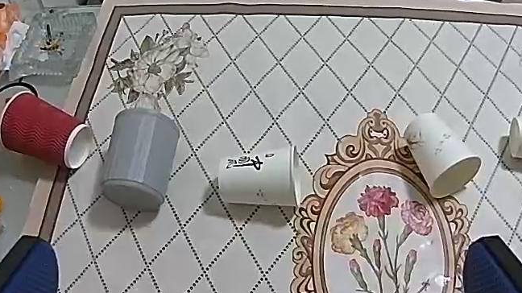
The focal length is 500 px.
Input: Suppose the red paper cup at (36, 127) gets nudged to the right in the picture; would it end up more centred?
Output: yes
Input: Could the gripper sweep through the whole left half of the photo and hit the red paper cup at (36, 127)?
Output: yes
Input: Would pushing the grey cup at (134, 175) to the left, as seen from the camera, move it toward the white paper cup at (448, 164)?
Output: no
Input: Turning the picture 90 degrees clockwise into portrait, which half would hold the white paper cup at (448, 164), the top or bottom?
Output: bottom
Input: Would the grey cup at (134, 175) have to move leftward in the picture to reach its centre?
Output: no
